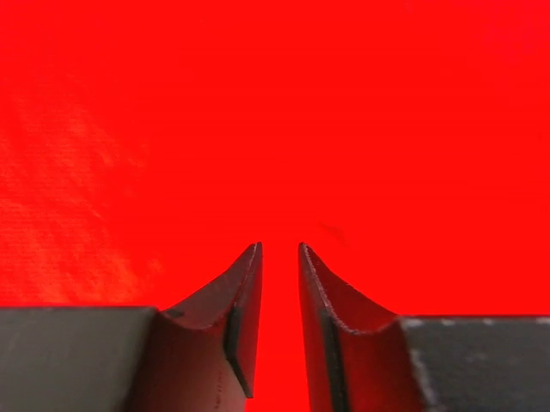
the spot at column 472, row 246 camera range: 7.0 in
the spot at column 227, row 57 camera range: 6.0 in
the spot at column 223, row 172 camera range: 6.9 in
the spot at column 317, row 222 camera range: 7.2 in
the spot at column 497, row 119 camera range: 5.9 in
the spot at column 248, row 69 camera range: 6.0 in
